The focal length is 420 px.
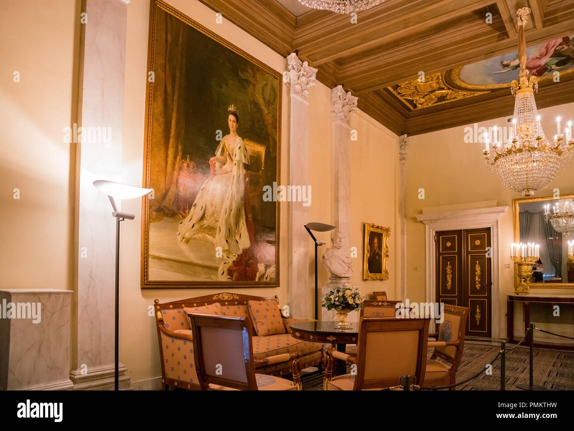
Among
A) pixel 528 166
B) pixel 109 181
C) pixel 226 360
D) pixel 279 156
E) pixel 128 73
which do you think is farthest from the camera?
pixel 279 156

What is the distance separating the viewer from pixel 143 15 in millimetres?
5176

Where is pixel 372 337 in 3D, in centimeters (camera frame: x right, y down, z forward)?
(63, 91, 312)

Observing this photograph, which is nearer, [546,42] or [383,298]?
[546,42]

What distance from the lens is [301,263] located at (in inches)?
292

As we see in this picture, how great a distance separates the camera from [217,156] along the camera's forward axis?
19.7ft

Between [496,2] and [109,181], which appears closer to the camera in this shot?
[109,181]

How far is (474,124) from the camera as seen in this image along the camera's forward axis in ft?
36.0

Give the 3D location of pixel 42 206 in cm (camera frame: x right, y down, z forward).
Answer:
(-233, -9, 401)

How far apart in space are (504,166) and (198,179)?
4554mm

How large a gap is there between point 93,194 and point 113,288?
1.01 metres

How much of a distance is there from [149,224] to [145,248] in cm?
29

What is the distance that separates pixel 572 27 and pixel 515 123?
216 centimetres

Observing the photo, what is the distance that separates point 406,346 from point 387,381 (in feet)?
0.98

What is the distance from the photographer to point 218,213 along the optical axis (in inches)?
235

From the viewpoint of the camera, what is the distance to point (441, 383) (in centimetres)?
387

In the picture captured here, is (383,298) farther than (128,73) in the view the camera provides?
Yes

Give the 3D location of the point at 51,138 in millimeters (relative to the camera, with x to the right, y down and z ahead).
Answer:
(-2319, -751, 4129)

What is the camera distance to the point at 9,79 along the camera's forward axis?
387 cm

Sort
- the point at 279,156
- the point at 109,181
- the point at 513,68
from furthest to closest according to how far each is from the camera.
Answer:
the point at 513,68, the point at 279,156, the point at 109,181

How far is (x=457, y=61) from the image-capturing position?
26.0ft

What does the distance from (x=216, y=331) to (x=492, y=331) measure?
885 centimetres

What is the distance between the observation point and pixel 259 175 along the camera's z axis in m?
6.78
